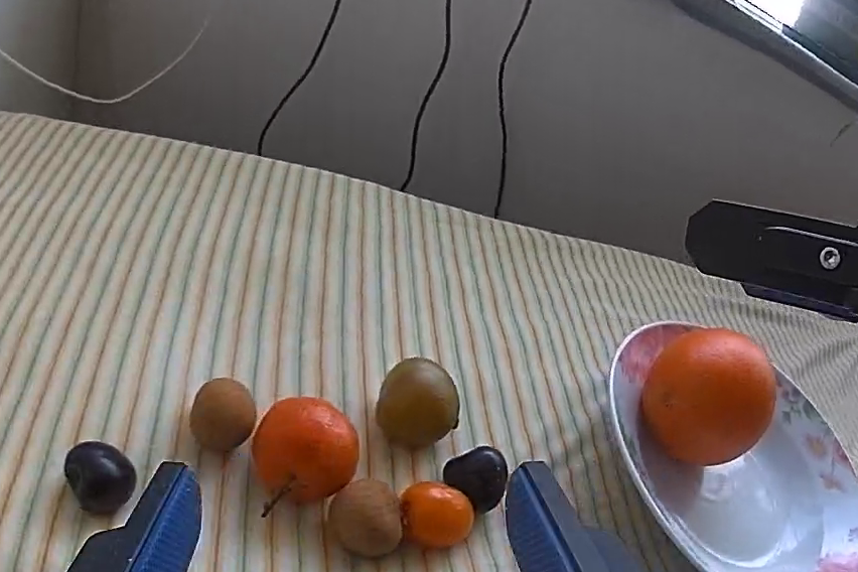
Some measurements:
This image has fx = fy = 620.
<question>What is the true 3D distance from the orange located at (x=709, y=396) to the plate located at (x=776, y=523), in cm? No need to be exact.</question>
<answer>10 centimetres</answer>
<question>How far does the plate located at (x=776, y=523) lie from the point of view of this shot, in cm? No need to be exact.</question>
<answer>25 centimetres</answer>
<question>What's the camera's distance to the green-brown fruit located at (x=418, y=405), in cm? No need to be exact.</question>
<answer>24 centimetres</answer>
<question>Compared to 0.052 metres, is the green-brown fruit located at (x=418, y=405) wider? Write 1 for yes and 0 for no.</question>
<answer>0</answer>
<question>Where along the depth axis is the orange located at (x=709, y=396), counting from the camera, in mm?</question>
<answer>235 millimetres</answer>
